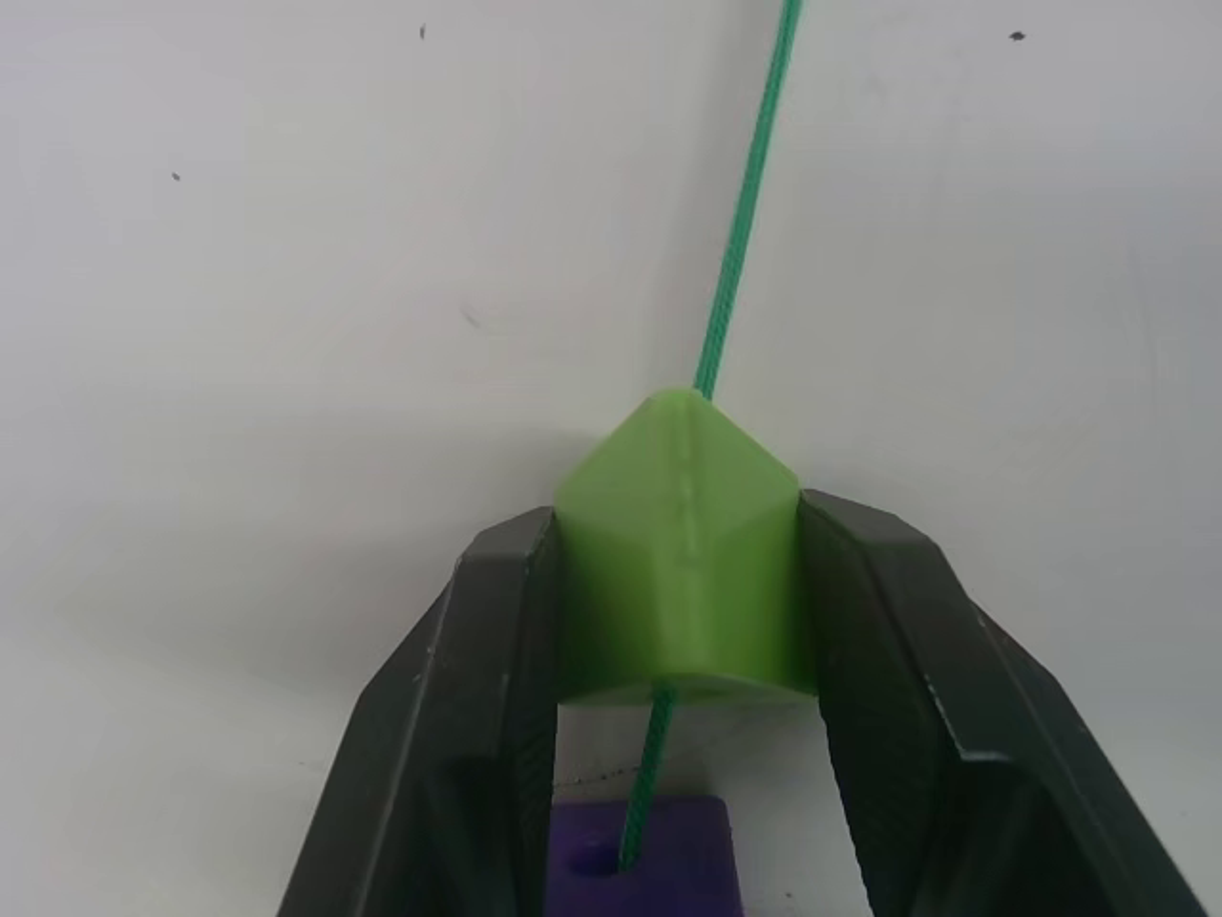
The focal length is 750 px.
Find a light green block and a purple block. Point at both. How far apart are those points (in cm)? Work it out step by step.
Light green block: at (676, 514), depth ~ 7.9 cm
Purple block: at (684, 877), depth ~ 8.6 cm
Offset across the image ~ 4.2 cm
Depth offset = 8.6 - 7.9 = 0.7 cm
Total distance = sqrt(offset across the image**2 + depth offset**2) = sqrt(4.2**2 + 0.7**2) = 4.3 cm
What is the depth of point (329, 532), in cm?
10.6
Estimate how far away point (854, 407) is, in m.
0.104
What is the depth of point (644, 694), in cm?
8.6
